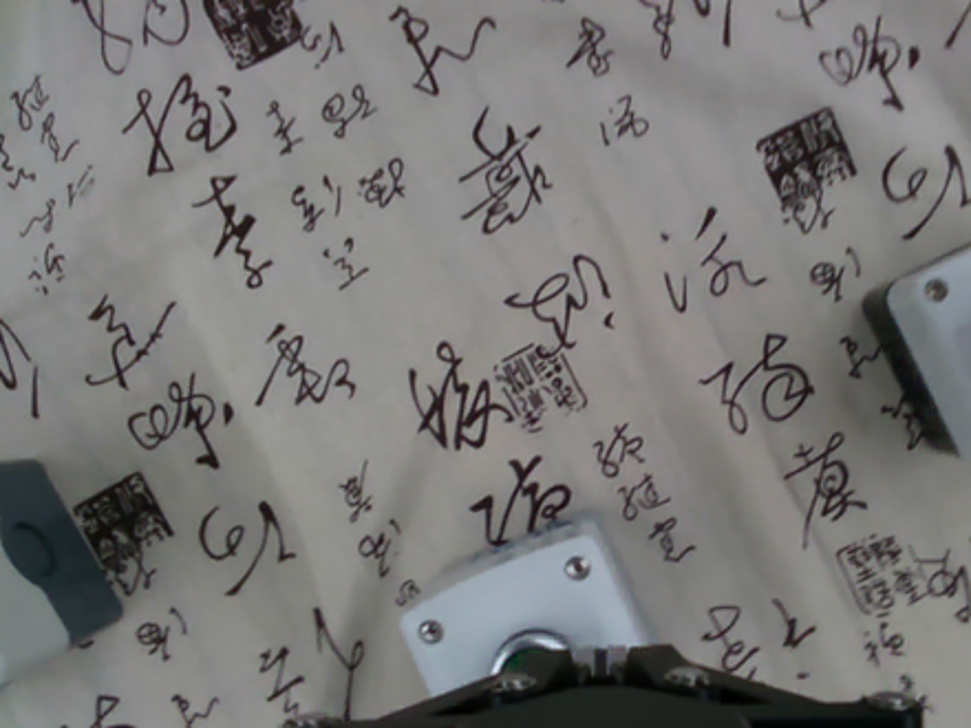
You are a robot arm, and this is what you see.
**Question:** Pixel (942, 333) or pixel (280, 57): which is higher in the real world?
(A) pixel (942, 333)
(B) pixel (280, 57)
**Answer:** A

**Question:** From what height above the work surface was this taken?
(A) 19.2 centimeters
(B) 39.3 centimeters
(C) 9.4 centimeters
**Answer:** B

